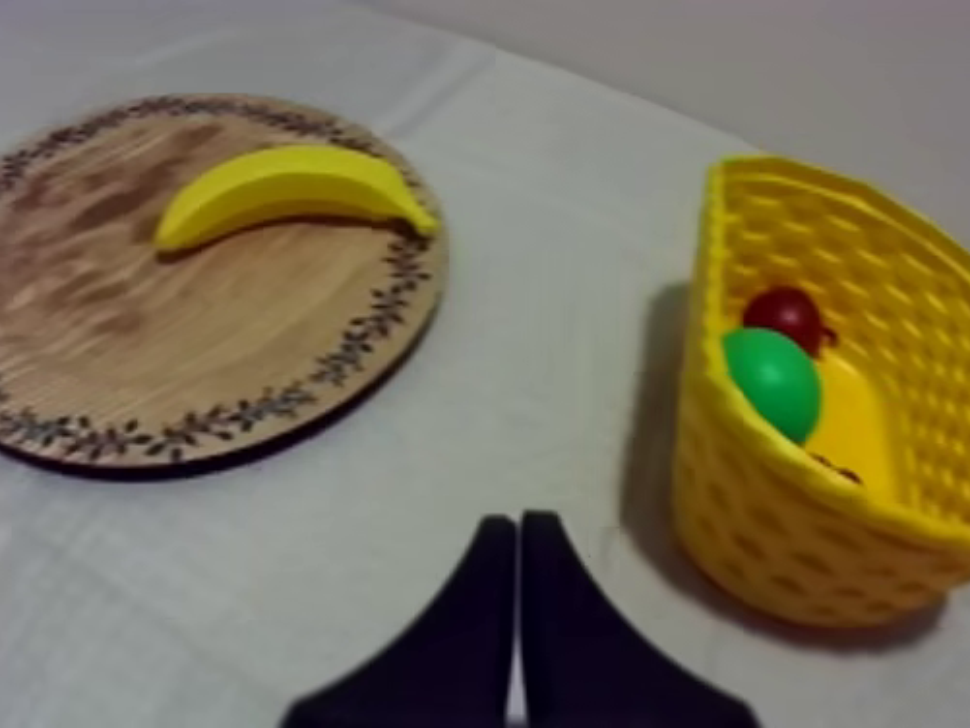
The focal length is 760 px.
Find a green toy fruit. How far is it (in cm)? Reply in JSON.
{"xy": [767, 363], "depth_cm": 32.8}
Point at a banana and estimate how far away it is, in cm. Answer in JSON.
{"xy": [299, 181], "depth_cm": 37.4}
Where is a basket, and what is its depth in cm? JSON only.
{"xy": [835, 548], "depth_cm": 24.9}
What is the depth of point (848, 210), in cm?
37.8
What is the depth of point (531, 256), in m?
0.427
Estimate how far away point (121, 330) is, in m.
0.316
